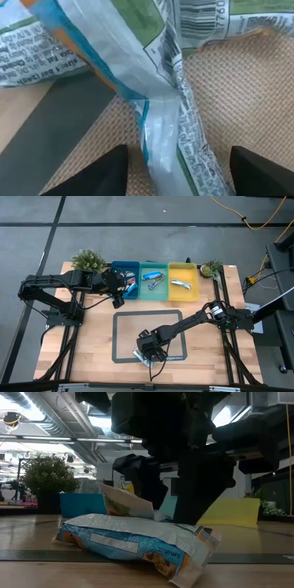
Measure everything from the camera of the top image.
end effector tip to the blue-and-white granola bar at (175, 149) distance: 1.1 in.
